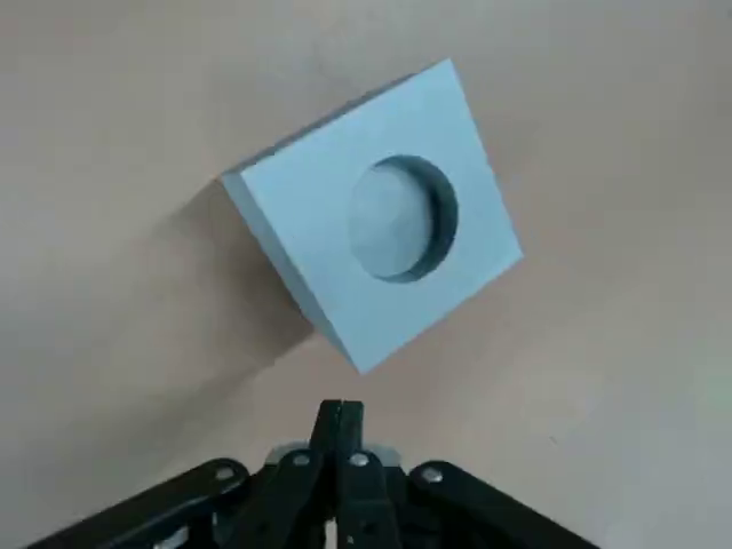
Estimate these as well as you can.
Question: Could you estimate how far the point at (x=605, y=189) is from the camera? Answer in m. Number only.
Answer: 0.314

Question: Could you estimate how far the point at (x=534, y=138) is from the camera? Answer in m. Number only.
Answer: 0.283

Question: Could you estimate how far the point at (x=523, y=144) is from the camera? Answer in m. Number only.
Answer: 0.281

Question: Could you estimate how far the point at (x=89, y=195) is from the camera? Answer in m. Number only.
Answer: 0.201

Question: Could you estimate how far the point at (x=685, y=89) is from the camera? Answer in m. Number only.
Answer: 0.322

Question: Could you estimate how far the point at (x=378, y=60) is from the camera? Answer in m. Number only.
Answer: 0.236

